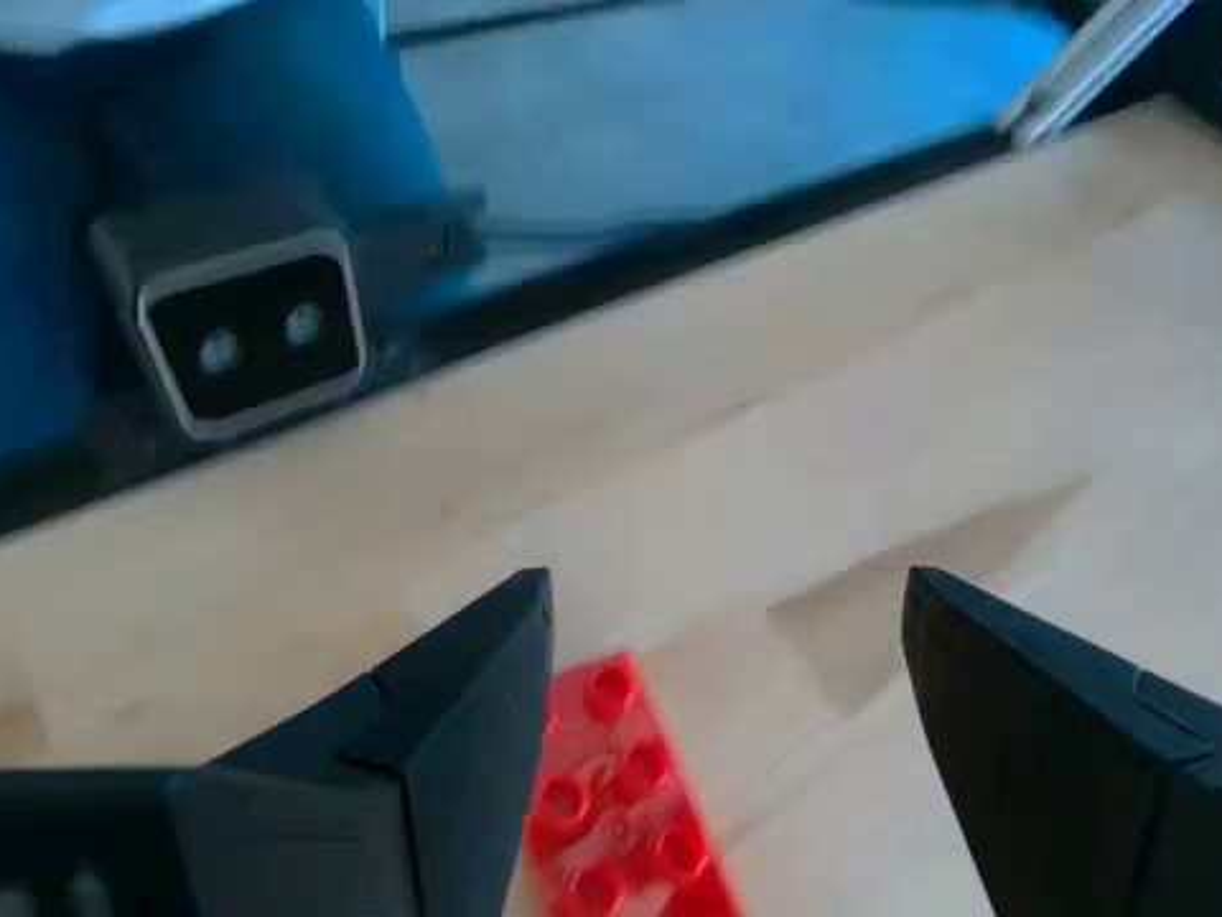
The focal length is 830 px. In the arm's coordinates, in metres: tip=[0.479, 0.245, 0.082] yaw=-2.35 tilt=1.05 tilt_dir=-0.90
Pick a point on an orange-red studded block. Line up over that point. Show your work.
Orange-red studded block: pixel (619, 841)
Going straight down, the gripper lands at: (651, 752)
Gap right in the image: about -0.006 m
Gap up in the image: about -0.016 m
Image right, in the arm's axes = (cos(yaw), sin(yaw)) = (cos(-2.35), sin(-2.35)) = (-0.703, -0.711)
Image up, in the arm's axes = (-sin(yaw), cos(yaw)) = (0.711, -0.703)
Move = gap right * image right + gap up * image up = -0.006 * (-0.703, -0.711) + (-0.016) * (0.711, -0.703) = (-0.007, 0.016) m
New position = tip + move = (0.479, 0.245) + (-0.007, 0.016) = (0.472, 0.261) m
Length of the move = sqrt((-0.007)^2 + 0.016^2) = 0.017 m
Lined up before the move (within 0.02 m)? 0.017 < 0.02, so yes
